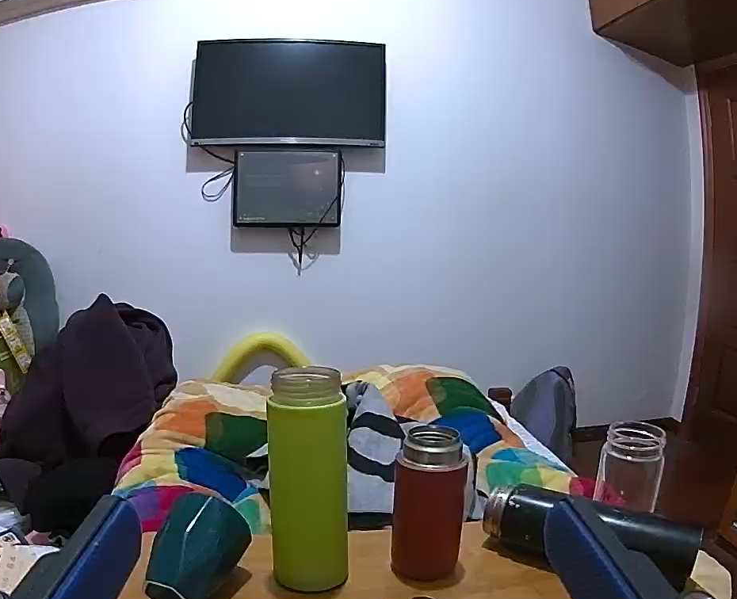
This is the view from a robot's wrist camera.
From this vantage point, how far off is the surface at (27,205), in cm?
Around 164.3 centimeters.

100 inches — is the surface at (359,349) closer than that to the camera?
Yes.

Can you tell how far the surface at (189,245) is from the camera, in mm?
Around 1805 millimeters.

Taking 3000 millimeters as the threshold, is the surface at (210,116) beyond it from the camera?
No.

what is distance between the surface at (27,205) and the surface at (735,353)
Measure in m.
Around 3.308 meters.

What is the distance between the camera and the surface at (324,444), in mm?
Around 349 millimeters.

